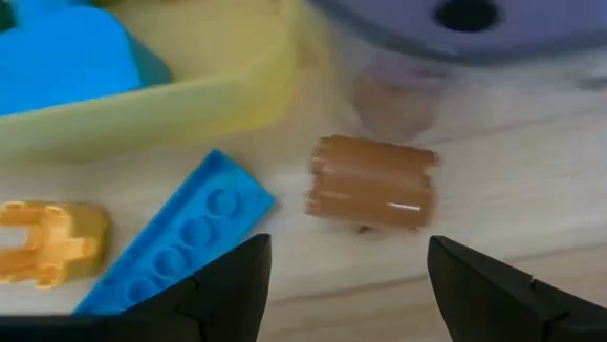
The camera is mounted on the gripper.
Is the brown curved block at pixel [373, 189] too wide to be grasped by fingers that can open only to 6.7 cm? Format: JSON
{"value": false}
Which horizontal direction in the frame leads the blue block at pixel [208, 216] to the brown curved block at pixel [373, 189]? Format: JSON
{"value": "right"}
